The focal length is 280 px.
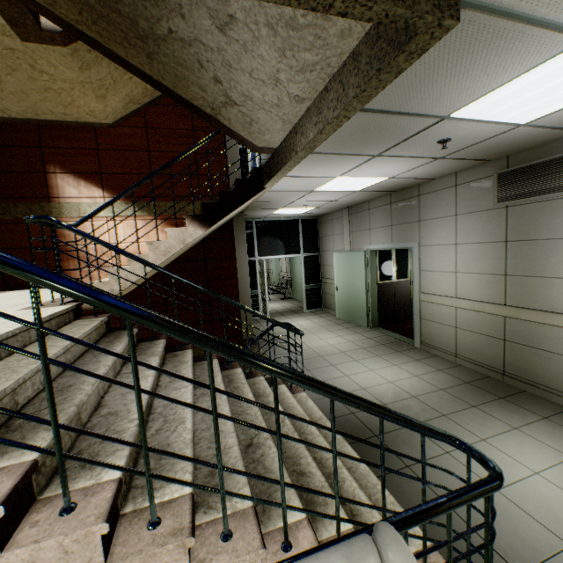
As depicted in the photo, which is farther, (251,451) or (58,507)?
(251,451)

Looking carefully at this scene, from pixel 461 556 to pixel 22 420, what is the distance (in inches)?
90.8

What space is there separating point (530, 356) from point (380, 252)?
419 centimetres

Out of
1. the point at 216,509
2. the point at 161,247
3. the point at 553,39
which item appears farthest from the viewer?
the point at 161,247

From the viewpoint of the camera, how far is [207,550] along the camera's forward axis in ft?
4.13

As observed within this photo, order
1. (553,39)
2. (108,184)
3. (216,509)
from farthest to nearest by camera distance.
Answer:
(108,184) > (553,39) > (216,509)

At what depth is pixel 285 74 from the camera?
7.27 ft

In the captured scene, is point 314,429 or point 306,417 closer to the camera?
point 314,429

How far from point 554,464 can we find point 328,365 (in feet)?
10.3

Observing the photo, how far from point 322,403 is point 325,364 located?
4.47ft

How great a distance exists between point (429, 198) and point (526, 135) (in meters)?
2.11

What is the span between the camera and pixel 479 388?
4.12m

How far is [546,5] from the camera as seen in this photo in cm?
138

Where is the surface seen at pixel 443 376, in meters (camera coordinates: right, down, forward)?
(2.61, 1.54, 4.54)

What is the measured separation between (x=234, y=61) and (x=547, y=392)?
5.31m

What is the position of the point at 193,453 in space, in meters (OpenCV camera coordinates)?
(-0.52, 1.00, 1.64)

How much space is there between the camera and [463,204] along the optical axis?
4633mm

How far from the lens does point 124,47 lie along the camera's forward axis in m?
2.85

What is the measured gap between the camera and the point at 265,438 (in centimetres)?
226

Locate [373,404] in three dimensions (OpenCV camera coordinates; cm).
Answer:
(49, 65, 149)

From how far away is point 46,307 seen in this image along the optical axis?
304cm

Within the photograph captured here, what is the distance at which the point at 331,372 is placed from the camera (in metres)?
4.98

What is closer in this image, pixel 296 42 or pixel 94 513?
pixel 94 513
